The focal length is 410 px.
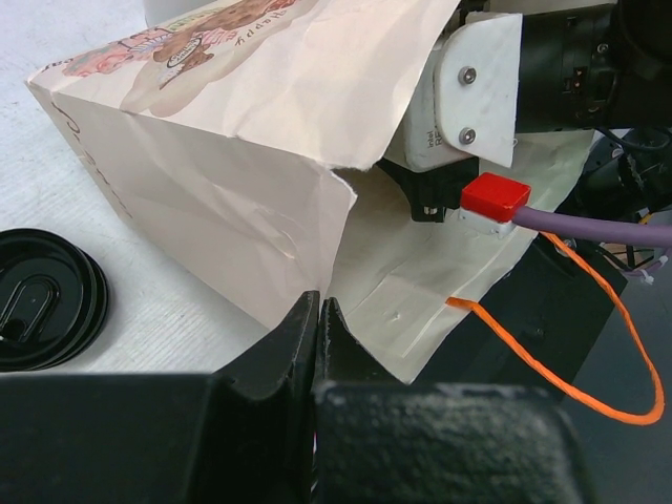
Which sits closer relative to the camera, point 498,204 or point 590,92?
point 498,204

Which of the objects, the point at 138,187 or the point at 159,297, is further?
the point at 159,297

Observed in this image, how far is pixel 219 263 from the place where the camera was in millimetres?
198

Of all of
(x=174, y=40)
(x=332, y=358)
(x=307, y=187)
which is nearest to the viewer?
(x=332, y=358)

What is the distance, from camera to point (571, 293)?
1.436 feet

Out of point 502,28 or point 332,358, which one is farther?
point 502,28

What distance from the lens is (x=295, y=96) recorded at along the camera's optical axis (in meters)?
0.125

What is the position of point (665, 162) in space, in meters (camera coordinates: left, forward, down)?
(-0.291, 0.359, -0.083)

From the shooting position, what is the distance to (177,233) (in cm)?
21.8

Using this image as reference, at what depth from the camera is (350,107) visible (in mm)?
112

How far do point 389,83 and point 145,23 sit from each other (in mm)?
384

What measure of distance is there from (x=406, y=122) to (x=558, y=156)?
150mm

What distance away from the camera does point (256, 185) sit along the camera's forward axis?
13.9 cm

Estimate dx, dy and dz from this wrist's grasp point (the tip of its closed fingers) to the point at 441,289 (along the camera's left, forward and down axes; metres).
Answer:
(-0.064, 0.076, 0.001)

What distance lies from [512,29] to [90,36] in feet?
1.280

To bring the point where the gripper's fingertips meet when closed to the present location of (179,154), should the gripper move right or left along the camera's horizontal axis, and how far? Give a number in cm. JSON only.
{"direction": "left", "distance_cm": 5.7}

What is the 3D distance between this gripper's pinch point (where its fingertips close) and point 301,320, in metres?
0.036

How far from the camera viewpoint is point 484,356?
1.269 feet

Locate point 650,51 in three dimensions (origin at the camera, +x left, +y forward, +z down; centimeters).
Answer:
(-12.2, 15.8, -7.9)

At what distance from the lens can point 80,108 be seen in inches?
8.32

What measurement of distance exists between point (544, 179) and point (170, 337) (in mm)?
282

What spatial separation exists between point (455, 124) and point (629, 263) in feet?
1.489

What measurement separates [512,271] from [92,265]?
37.8cm

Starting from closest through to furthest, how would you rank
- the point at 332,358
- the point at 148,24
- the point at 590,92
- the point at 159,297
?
the point at 332,358, the point at 590,92, the point at 159,297, the point at 148,24

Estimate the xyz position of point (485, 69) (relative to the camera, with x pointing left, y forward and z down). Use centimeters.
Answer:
(-4.7, 12.8, -5.8)

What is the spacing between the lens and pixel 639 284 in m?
0.473

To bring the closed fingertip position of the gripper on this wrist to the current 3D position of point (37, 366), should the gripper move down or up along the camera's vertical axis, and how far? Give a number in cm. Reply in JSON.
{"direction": "down", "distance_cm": 5.1}
